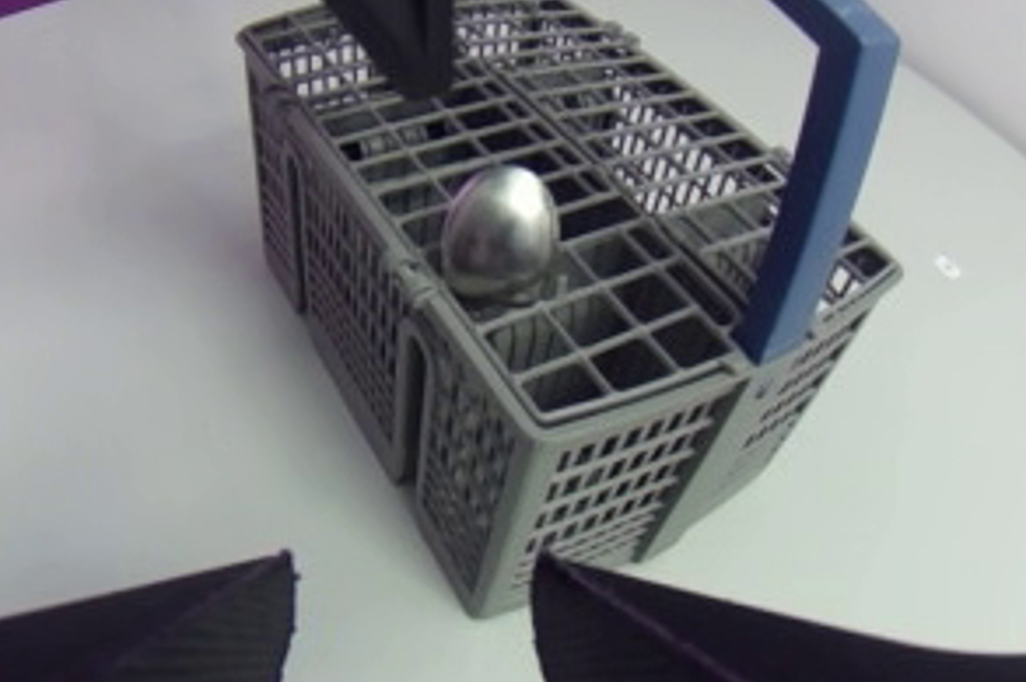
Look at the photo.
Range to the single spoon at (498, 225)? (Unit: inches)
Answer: Close to 7.4 inches.
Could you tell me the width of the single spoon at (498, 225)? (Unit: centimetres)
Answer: About 2.8 centimetres.
